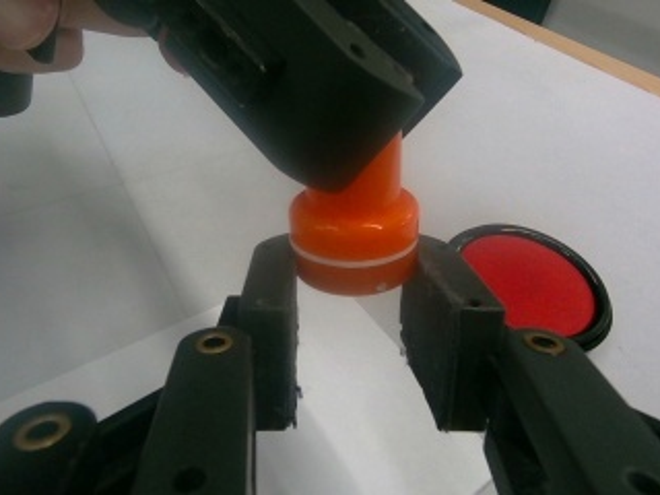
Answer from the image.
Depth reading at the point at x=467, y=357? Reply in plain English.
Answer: Approximately 7.4 centimeters.
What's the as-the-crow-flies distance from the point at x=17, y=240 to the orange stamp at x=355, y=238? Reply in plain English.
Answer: Looks like 18.6 centimeters.
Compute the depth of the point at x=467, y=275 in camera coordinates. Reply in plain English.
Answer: That's 8.1 centimeters.
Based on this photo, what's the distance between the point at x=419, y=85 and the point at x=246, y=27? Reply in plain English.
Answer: 3.5 centimeters
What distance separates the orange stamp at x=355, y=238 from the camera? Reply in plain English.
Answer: About 7.2 centimeters.
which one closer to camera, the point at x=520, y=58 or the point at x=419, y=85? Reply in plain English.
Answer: The point at x=419, y=85.
